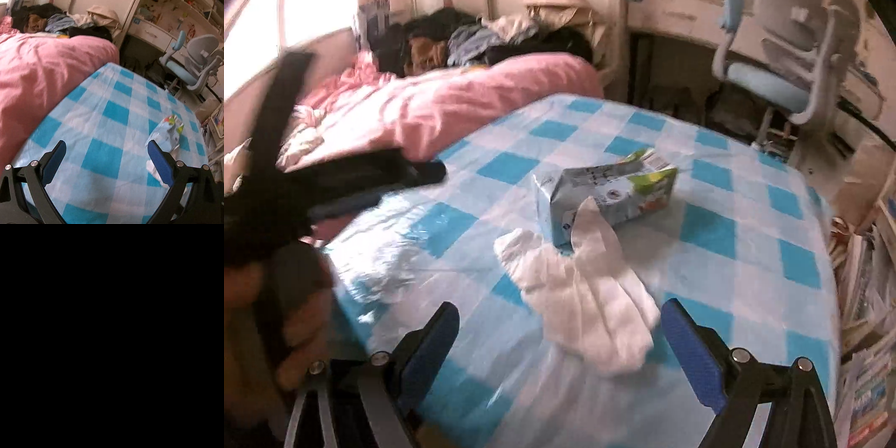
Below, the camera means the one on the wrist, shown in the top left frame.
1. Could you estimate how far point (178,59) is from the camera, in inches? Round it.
32
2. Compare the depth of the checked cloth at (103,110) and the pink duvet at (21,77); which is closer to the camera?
pink duvet
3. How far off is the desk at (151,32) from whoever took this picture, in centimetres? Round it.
75
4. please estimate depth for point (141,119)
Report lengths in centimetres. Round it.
25
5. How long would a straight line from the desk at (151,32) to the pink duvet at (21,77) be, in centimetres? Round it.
108
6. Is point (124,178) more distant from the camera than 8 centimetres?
yes
